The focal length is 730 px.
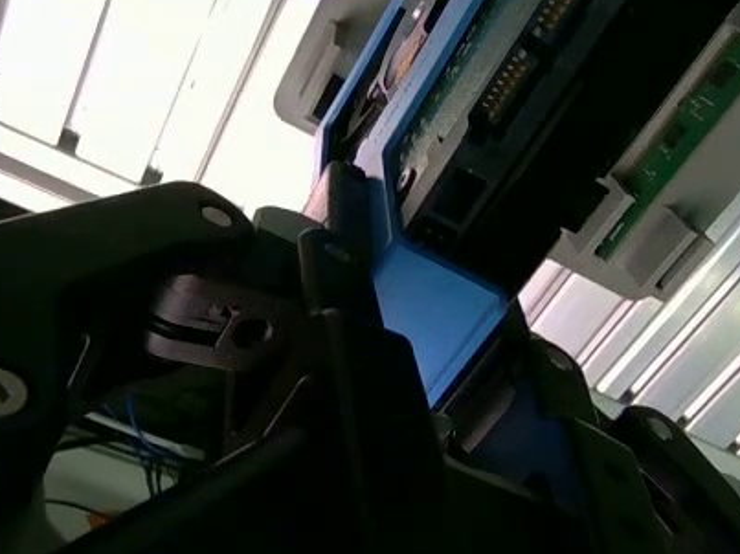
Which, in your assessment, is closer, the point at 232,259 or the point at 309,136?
the point at 232,259

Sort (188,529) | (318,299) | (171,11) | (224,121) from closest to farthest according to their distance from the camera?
(188,529) → (318,299) → (171,11) → (224,121)

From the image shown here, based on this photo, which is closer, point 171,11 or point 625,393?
point 171,11

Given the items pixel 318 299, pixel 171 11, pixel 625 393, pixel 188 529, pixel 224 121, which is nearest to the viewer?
pixel 188 529

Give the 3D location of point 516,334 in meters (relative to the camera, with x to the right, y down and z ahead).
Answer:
(0.026, 0.010, 0.132)

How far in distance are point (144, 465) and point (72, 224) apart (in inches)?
52.37

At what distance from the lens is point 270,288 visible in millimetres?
109

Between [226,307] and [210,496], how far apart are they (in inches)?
1.57

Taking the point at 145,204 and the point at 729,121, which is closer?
the point at 145,204

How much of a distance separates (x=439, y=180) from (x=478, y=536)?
0.206 ft

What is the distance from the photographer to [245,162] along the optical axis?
33.4 centimetres

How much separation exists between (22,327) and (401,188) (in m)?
0.082

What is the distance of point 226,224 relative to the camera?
0.356 ft

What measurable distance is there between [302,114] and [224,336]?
0.213m

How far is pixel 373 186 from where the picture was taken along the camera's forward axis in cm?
15.1

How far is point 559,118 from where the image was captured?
0.115m

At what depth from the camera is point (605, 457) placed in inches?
3.76

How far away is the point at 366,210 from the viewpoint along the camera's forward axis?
0.144 metres

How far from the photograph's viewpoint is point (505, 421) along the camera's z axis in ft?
0.394

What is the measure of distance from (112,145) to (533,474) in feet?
0.920

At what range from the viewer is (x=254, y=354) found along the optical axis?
11.1 centimetres

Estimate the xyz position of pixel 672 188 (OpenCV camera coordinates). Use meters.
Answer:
(0.139, -0.041, 0.336)

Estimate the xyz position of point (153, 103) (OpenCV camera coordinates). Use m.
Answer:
(-0.096, -0.077, 0.320)
